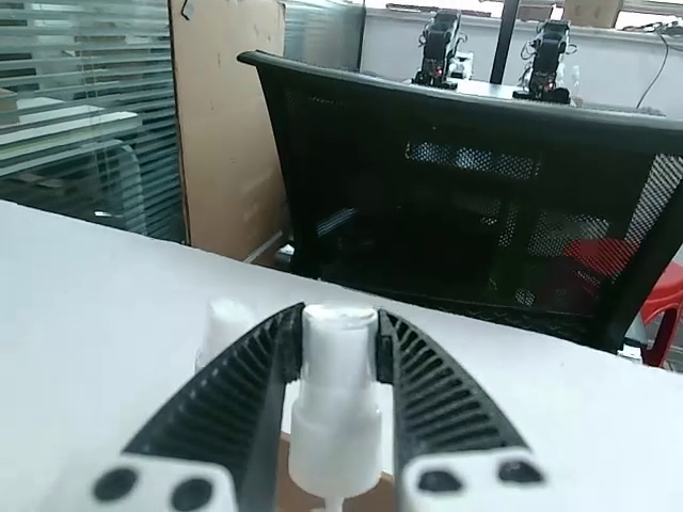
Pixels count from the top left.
Input: Which one's further back, the spot at x=478, y=335 or the spot at x=637, y=278?
Output: spot at x=637, y=278
Input: Work out how far the spot at x=655, y=92 is from the camera's viewpoint. In mm, please. Leave out the unit.
Output: 1753
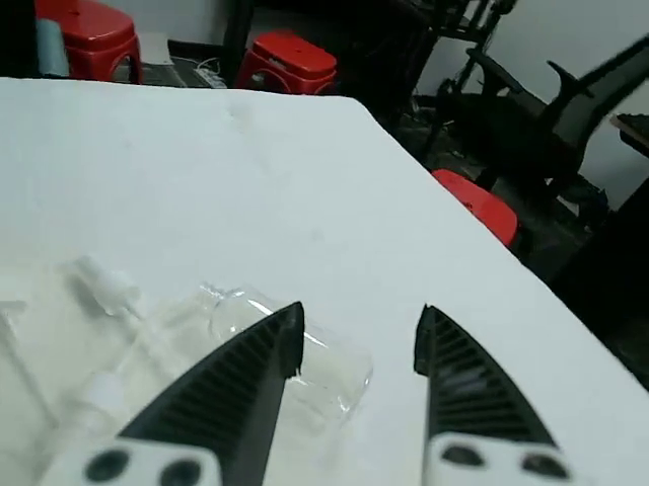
Input: Which one's further back, the spot at x=351, y=194 or the spot at x=113, y=355?
Output: spot at x=351, y=194
Input: Work out how far the spot at x=572, y=35 is from the camera's viewpoint. In mm, please. Leave out the unit.
Output: 2181
